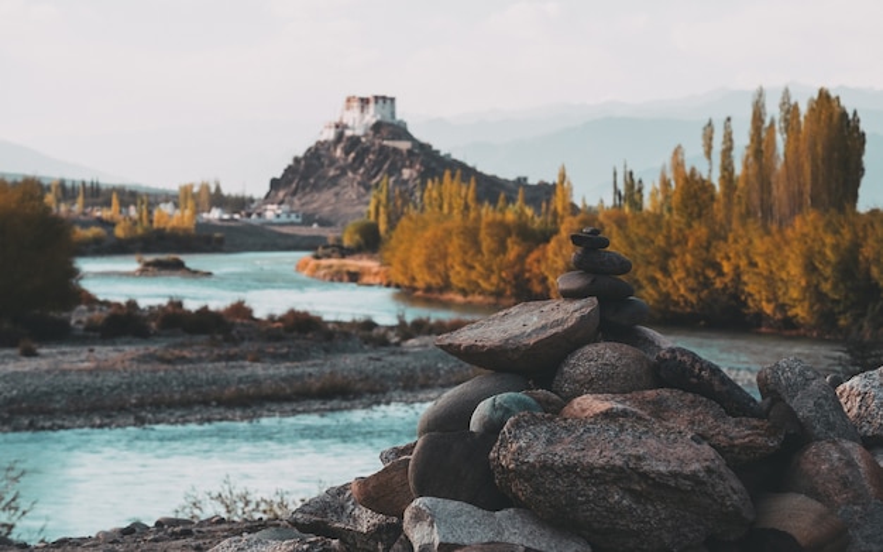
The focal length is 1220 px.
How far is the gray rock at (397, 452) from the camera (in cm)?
1056.2
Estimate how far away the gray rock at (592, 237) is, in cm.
1078.1
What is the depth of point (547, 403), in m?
9.684
